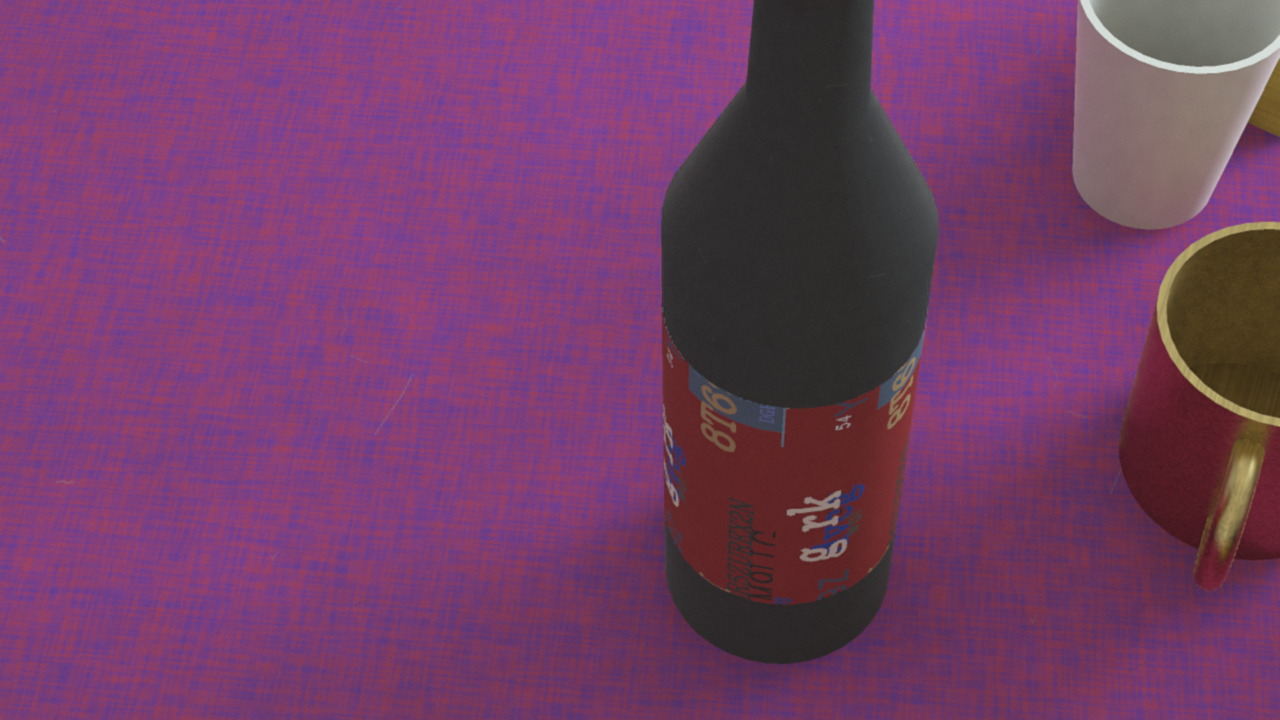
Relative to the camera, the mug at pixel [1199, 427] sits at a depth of 74.2 centimeters.
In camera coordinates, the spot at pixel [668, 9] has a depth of 93.9 centimeters.
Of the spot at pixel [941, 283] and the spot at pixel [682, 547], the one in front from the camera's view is the spot at pixel [682, 547].
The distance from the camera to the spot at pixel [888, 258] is 61.2 centimeters.
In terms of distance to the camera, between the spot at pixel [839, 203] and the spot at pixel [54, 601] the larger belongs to the spot at pixel [54, 601].
